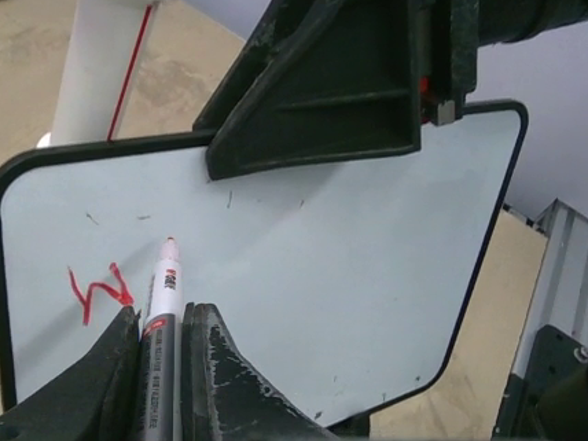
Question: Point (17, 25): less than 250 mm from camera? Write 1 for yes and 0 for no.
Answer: 0

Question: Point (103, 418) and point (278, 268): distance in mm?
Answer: About 214 mm

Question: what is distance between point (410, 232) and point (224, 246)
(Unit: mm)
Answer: About 122 mm

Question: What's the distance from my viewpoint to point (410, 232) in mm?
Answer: About 340 mm

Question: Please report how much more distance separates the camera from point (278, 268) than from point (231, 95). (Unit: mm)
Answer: About 41 mm

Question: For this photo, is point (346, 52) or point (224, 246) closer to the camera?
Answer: Point (346, 52)

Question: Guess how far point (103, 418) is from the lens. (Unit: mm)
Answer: About 75 mm

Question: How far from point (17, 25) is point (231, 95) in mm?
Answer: About 417 mm

